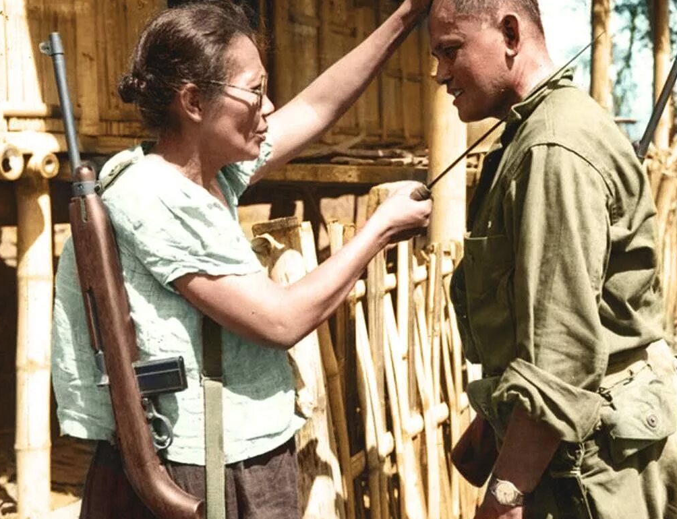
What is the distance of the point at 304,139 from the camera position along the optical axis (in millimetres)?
2958

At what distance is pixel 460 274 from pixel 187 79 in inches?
35.1

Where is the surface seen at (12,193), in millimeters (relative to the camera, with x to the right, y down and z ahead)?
(-1846, -372, 5467)

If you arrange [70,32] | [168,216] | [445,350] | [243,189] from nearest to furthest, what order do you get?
1. [168,216]
2. [243,189]
3. [445,350]
4. [70,32]

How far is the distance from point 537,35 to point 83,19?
3.94 m

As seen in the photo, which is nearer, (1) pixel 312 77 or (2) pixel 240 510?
(2) pixel 240 510

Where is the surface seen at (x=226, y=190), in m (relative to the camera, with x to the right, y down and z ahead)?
(-0.30, -0.19, 2.59)

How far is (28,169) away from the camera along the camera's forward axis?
16.8 ft

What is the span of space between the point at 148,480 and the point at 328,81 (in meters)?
1.40

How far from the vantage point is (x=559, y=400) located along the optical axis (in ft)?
6.56

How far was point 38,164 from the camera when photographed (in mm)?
5050

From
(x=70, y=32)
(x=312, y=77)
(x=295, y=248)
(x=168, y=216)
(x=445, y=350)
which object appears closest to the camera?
(x=168, y=216)

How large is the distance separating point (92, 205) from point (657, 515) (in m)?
1.52

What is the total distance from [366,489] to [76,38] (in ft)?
11.1

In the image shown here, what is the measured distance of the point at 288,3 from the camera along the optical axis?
7843mm

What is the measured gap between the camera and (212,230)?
217 centimetres

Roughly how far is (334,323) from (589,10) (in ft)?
20.1

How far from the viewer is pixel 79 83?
18.6 feet

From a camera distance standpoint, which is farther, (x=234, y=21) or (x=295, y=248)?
(x=295, y=248)

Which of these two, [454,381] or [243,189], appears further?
[454,381]

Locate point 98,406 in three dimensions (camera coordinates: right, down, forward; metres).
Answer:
(-0.57, 0.35, 2.29)

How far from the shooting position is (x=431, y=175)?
16.3ft

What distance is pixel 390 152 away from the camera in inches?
297
